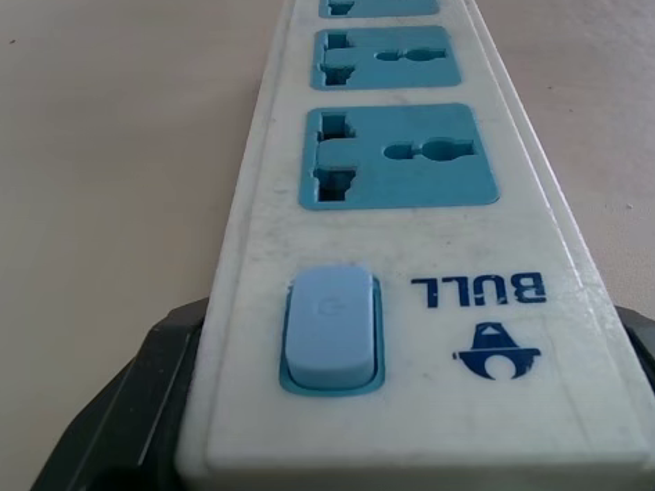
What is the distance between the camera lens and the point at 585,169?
0.501 ft

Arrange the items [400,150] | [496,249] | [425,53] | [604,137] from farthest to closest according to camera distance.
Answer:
[604,137] > [425,53] > [400,150] > [496,249]

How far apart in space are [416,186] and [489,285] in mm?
25

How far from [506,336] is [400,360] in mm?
14

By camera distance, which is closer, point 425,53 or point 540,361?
point 540,361

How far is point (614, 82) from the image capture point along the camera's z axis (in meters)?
0.19

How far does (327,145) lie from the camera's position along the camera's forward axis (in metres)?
0.10

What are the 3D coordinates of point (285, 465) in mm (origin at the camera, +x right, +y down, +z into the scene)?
(-5, 24, 59)

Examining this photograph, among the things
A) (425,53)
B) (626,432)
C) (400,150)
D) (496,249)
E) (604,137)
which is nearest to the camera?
(626,432)

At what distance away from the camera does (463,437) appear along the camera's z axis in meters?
0.06

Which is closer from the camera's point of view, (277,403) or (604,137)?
(277,403)

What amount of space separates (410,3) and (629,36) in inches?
4.24

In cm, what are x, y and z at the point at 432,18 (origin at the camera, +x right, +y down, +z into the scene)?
(2.8, -6.1, 14.9)

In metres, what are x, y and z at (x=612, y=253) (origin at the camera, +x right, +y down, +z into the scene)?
(0.068, 0.002, 0.128)

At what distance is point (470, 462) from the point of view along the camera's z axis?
5.9 centimetres

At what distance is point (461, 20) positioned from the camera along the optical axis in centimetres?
14.7

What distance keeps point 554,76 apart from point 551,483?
16.8 centimetres

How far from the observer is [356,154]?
0.331 ft

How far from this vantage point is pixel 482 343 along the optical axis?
0.07 meters

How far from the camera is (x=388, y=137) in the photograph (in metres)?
0.10

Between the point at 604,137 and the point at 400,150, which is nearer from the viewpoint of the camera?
the point at 400,150

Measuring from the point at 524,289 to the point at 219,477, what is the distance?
4.6 centimetres

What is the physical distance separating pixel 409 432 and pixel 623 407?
0.98 inches
